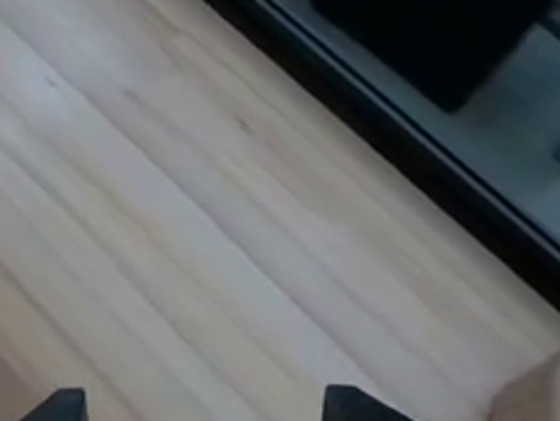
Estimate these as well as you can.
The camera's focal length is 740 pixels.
1. Depth of the point at column 408, row 172 from the viewer in millimetres?
~414 millimetres
2. Give the depth of the point at column 30, row 332 relative to the camera. Report lengths in millimetres.
~233 millimetres
3. Can you tell how far the point at column 248, row 312 is from the camera in millimetres?
~290 millimetres
4. What depth would a depth sensor at the camera report for the point at column 435, row 225 in millimetres?
~397 millimetres
5. distance camera the point at column 184, row 35
Report lengths in millimetres.
~404 millimetres
6. How far away does the point at column 261, row 351 sit from the point where this was shot in millimetres?
~280 millimetres
7. Depth reading at the point at column 293, row 305 in millimetres?
~305 millimetres
